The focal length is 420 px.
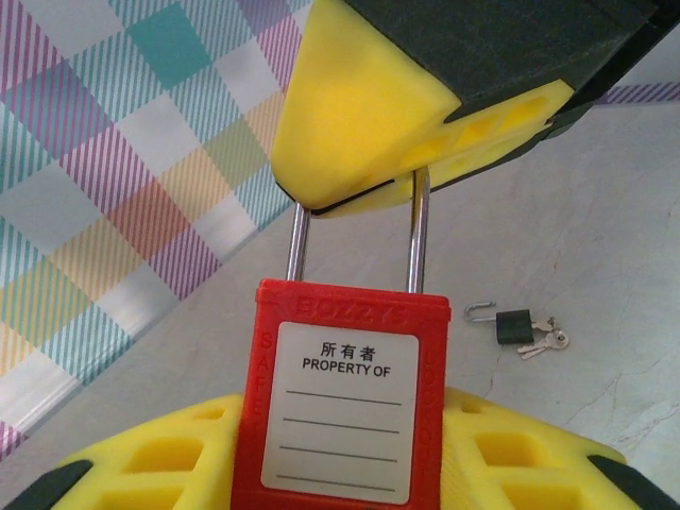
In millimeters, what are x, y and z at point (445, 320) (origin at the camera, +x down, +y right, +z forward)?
(12, 21, 78)

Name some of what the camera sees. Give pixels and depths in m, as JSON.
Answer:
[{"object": "red padlock", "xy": [340, 404], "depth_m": 0.075}, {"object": "shackle", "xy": [420, 227], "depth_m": 0.092}]

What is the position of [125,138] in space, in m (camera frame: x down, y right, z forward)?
(-0.163, -0.289, 0.575)

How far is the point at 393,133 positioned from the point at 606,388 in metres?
0.308

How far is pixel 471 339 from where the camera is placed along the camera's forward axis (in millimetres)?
373

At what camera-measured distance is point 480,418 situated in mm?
76

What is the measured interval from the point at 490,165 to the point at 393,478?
8.7cm

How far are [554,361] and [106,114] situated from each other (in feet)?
1.958

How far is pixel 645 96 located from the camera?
0.550m

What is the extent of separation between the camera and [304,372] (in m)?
0.076

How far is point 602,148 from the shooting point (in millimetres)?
500

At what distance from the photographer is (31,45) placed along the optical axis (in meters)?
0.494

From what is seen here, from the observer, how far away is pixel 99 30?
0.533 m

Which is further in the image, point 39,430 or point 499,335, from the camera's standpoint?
point 39,430

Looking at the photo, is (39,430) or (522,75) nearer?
(522,75)

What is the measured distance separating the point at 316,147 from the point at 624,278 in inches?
14.64

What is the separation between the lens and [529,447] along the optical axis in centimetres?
7.0

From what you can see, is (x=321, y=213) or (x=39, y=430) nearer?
(x=321, y=213)
